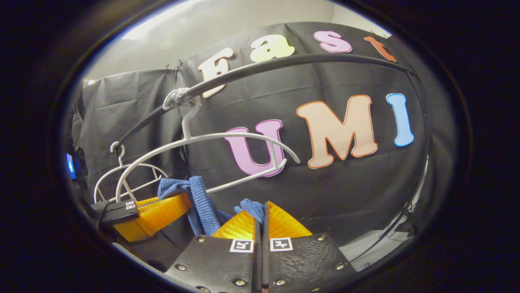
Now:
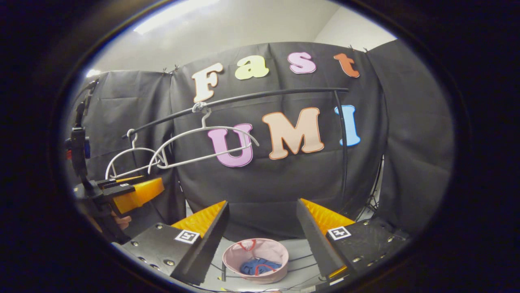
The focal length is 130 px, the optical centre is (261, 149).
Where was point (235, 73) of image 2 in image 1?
[250, 56]
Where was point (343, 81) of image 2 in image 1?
[384, 64]
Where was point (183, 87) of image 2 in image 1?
[190, 82]
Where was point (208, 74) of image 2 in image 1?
[216, 61]
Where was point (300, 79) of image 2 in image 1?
[336, 58]
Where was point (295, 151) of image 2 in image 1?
[342, 156]
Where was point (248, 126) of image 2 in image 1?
[277, 123]
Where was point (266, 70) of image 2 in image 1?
[291, 48]
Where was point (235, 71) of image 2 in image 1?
[249, 53]
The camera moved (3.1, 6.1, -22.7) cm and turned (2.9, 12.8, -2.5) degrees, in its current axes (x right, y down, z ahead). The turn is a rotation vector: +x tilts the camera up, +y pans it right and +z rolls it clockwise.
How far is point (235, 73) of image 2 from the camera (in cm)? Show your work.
In image 1: (250, 56)
Lens distortion: too large to triangulate
Depth by eye ≈ 76.8 cm
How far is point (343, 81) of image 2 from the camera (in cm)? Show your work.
In image 1: (384, 64)
Lens distortion: too large to triangulate
Depth by eye ≈ 68.1 cm
